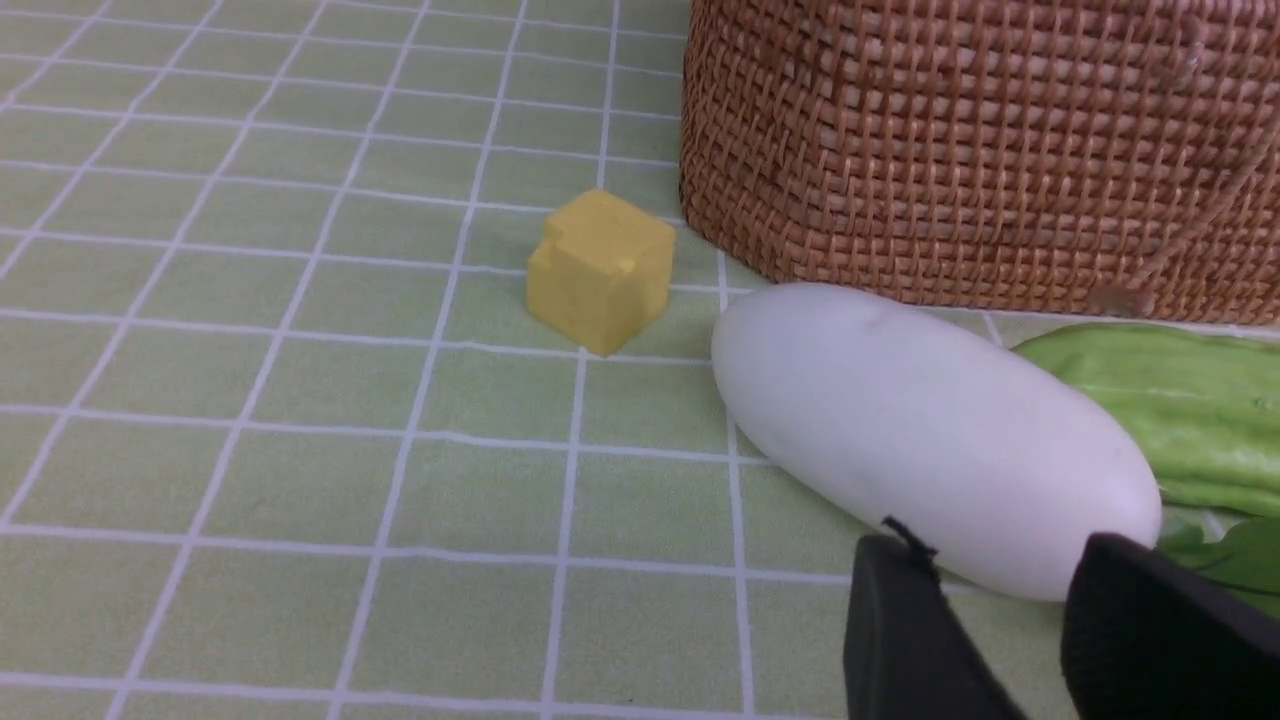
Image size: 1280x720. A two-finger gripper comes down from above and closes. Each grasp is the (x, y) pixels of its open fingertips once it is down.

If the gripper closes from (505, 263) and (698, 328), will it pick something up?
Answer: Yes

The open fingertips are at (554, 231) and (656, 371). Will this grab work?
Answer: Yes

